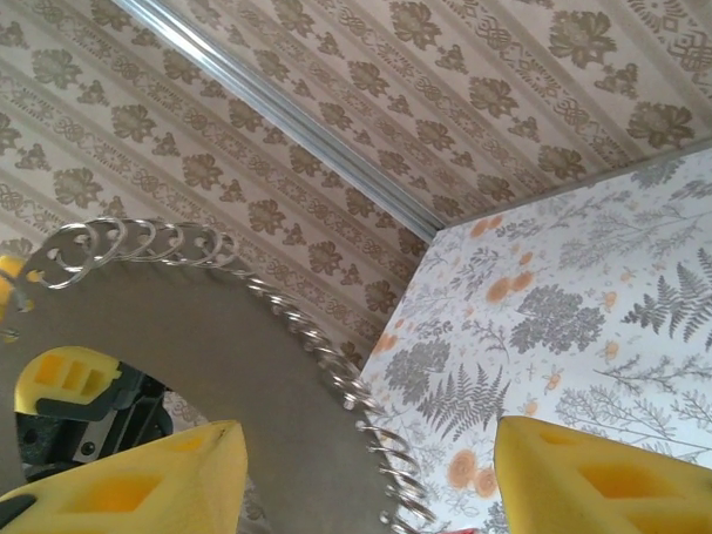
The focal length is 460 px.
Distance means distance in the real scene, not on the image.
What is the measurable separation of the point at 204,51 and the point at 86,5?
197 millimetres

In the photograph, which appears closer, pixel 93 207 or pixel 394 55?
pixel 394 55

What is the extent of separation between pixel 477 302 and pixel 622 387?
0.891 ft

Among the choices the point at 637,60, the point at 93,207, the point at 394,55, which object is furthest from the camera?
the point at 93,207

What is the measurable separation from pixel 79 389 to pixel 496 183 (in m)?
0.687

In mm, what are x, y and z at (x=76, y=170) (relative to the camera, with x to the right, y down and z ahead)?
(-451, -155, 740)

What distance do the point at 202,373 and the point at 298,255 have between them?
0.701m

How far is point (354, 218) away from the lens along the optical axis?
914mm

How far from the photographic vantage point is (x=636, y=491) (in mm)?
70

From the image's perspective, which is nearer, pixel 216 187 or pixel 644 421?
pixel 644 421

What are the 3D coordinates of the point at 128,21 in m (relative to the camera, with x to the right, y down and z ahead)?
(-0.393, -0.423, 0.788)

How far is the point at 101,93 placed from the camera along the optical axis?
763mm

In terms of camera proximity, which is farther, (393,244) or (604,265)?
(393,244)

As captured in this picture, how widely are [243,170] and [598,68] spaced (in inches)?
23.25

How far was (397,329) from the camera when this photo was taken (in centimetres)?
80.4

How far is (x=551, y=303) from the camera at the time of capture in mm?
507

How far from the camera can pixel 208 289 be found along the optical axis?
16.3cm

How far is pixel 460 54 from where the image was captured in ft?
1.834

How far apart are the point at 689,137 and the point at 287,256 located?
0.627 meters

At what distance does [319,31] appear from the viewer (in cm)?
65.2

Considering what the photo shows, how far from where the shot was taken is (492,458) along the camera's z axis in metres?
0.448

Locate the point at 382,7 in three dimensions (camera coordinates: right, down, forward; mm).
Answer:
(33, -319, 558)

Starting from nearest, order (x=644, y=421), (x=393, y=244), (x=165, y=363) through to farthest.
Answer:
(x=165, y=363) < (x=644, y=421) < (x=393, y=244)
